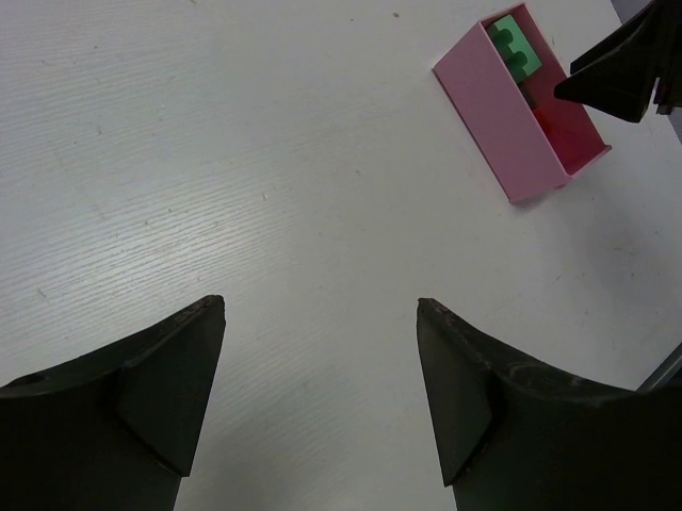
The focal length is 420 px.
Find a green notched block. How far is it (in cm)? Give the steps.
Location: (519, 58)
Edge pixels: (497, 21), (530, 75)
Size in the image = sqrt((530 - 497)**2 + (75 - 21)**2) = 63 px
Actual size ~ 5.9 cm
Distance = focal length * actual size / size in the image = 420 * 5.9 / 63 = 39.3 cm
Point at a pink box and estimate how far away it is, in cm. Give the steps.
Location: (531, 160)
Edge pixels: (472, 28), (565, 183)
Size in the image = sqrt((565 - 472)**2 + (183 - 28)**2) = 181 px
Actual size ~ 16.5 cm
Distance = focal length * actual size / size in the image = 420 * 16.5 / 181 = 38.3 cm
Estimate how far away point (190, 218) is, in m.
0.311
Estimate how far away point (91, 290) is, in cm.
27.7
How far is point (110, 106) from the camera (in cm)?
30.3
